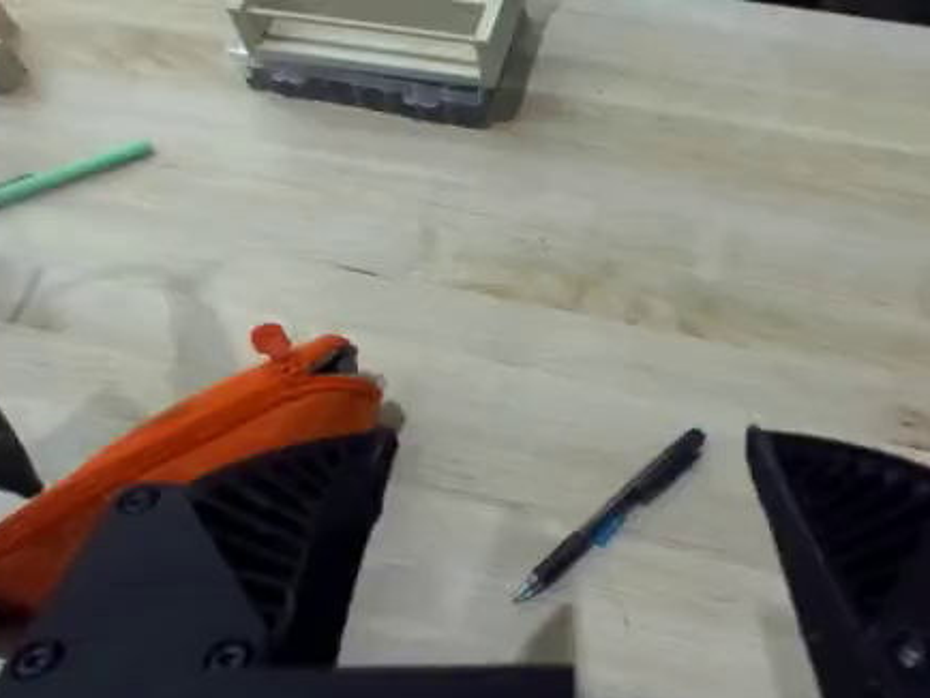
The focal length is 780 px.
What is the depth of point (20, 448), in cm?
37.6
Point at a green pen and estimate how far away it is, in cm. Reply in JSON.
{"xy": [54, 176], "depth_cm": 55.8}
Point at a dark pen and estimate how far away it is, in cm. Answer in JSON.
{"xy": [618, 510], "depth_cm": 44.4}
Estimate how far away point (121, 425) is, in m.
0.481
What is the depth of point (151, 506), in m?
0.138
